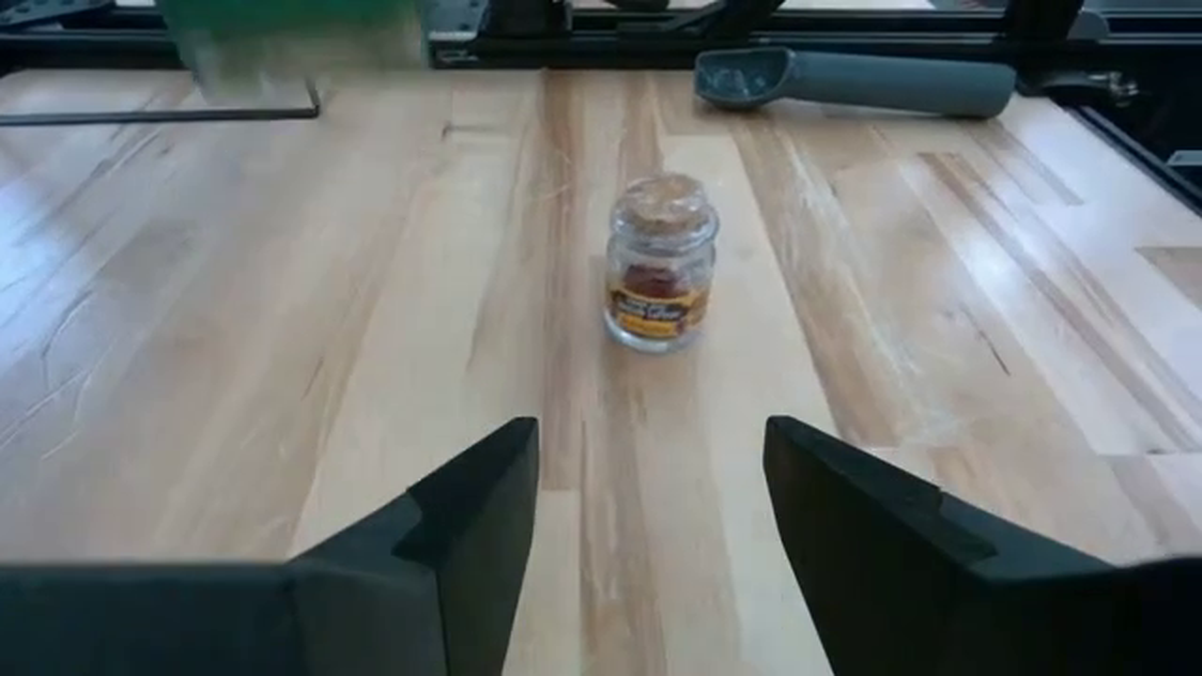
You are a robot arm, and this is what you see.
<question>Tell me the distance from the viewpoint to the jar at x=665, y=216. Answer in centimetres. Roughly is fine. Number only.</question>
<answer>21</answer>
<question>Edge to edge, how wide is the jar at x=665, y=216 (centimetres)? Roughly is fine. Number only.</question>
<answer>4</answer>
